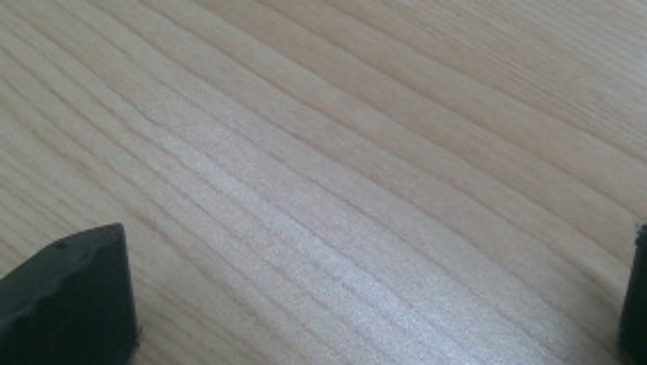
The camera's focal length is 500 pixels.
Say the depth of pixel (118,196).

About 4.3 in from the camera.

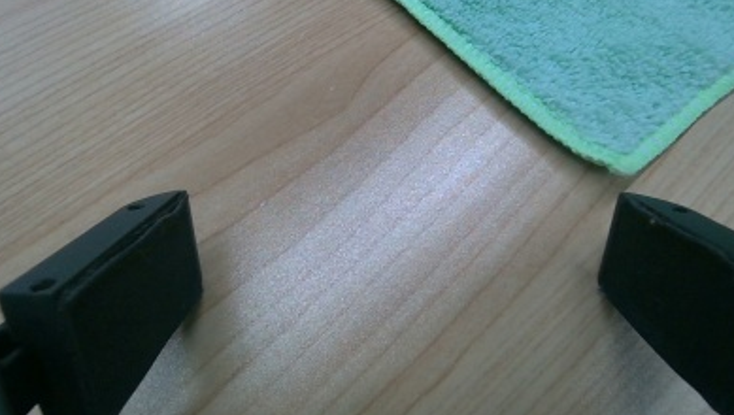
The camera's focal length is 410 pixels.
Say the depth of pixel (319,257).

About 3.9 in from the camera.

